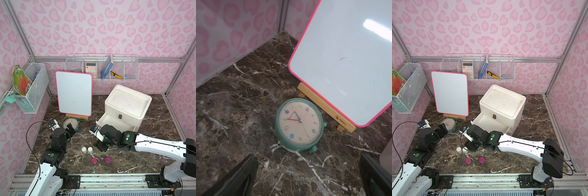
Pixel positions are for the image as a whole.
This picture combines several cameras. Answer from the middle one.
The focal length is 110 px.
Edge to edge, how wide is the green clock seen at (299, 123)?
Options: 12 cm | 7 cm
12 cm
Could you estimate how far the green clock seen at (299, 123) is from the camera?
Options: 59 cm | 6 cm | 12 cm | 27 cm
27 cm
